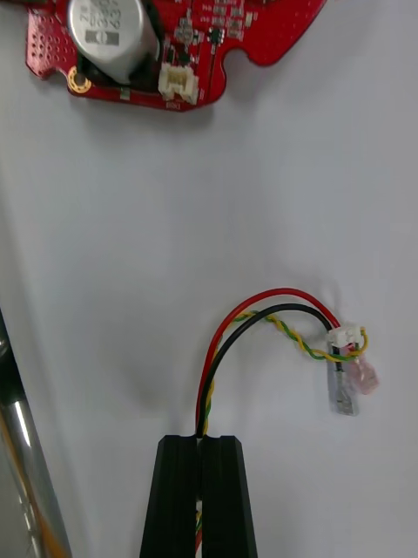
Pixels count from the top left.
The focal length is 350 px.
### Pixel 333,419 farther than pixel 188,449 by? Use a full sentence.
Taking pixel 188,449 as the reference, pixel 333,419 is farther away by 1.0 inches.

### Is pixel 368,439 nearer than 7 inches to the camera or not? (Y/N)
Y.

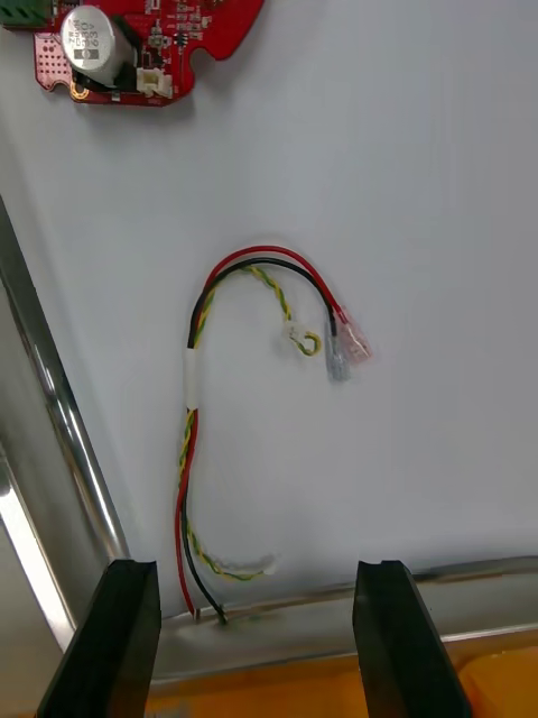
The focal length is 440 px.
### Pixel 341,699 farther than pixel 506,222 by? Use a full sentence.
Taking pixel 506,222 as the reference, pixel 341,699 is farther away by 2.1 inches.

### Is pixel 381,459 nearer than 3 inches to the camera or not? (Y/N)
N.

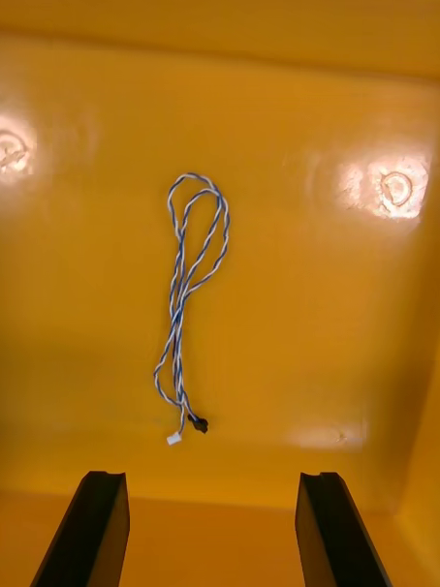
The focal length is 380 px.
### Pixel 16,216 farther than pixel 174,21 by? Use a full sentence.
Taking pixel 174,21 as the reference, pixel 16,216 is farther away by 1.1 inches.

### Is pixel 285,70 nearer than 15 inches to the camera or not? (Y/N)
Y.

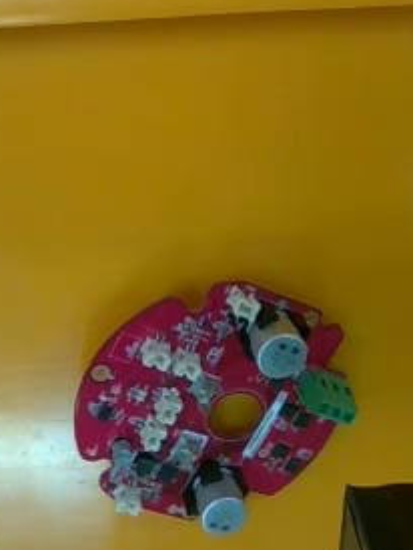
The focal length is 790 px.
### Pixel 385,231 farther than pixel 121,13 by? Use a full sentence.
Taking pixel 121,13 as the reference, pixel 385,231 is farther away by 3.8 inches.

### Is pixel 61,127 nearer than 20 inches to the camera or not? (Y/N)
Y.

